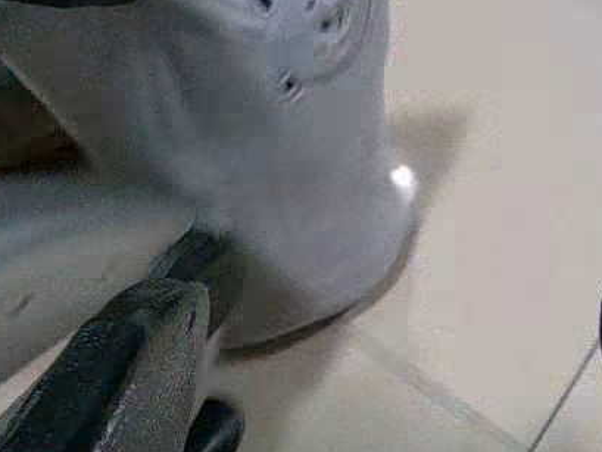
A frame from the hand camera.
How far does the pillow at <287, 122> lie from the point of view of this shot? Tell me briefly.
Approximately 39.2 cm.

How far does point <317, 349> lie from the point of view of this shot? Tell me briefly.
Approximately 64.0 cm.

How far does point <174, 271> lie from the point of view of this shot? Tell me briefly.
Approximately 35.2 cm.

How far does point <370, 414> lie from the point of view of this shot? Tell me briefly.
Approximately 59.4 cm.

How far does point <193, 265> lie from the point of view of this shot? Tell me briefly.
Approximately 35.9 cm.

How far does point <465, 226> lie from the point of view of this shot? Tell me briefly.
Approximately 66.1 cm.

